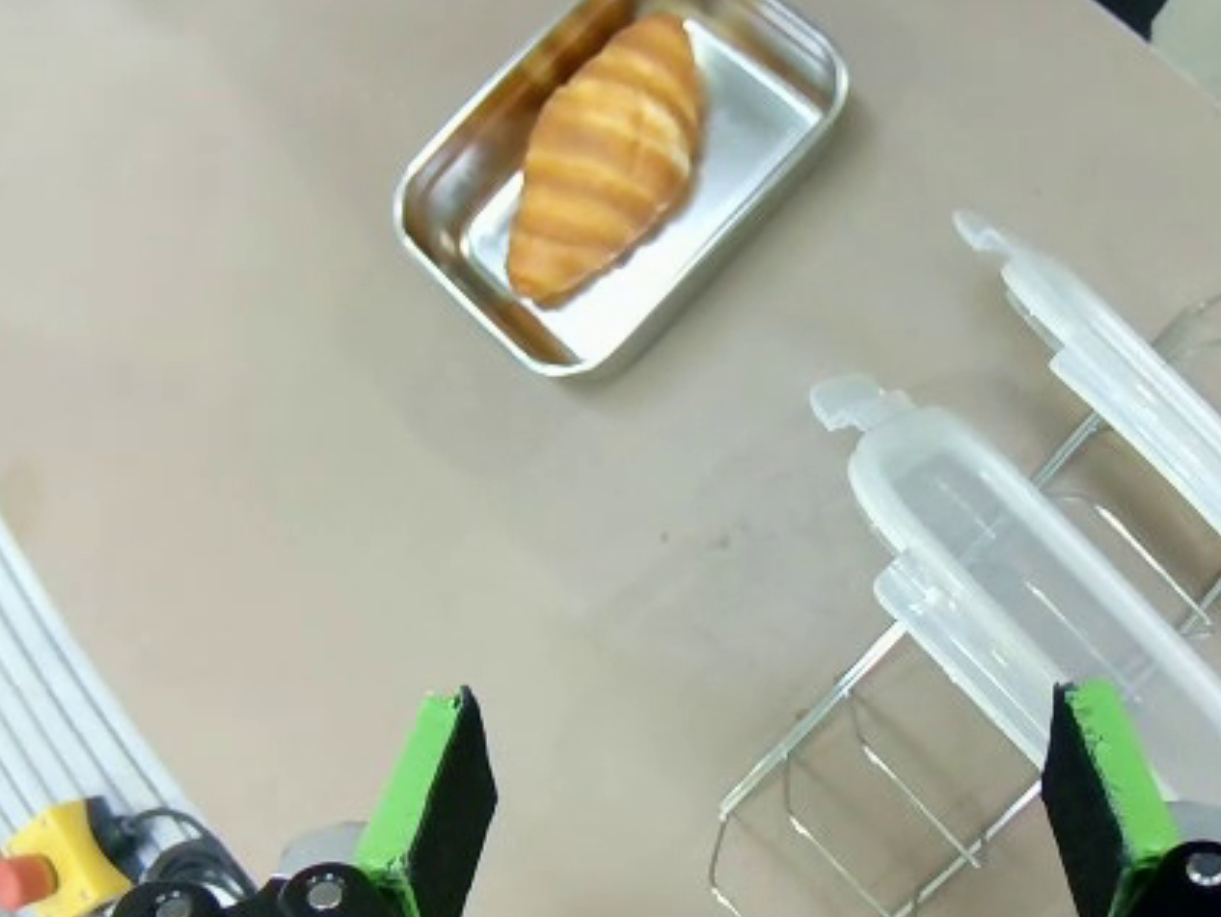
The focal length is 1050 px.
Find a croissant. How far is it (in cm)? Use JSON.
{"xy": [614, 146], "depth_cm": 43.9}
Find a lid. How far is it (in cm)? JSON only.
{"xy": [962, 579], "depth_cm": 27.7}
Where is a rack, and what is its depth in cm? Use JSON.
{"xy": [1199, 334], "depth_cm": 42.4}
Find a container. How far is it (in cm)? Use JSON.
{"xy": [773, 73], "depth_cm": 47.1}
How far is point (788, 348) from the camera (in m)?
0.46
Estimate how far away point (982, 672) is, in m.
0.25
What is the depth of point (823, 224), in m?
0.46
